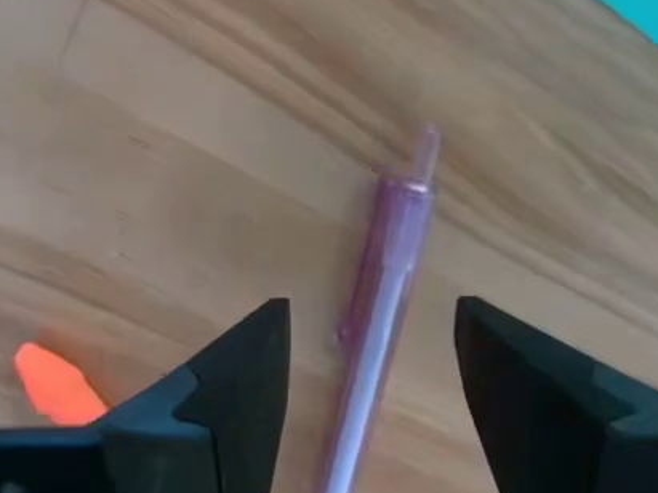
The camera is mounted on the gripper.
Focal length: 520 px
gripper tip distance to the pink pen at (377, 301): 2.0 cm
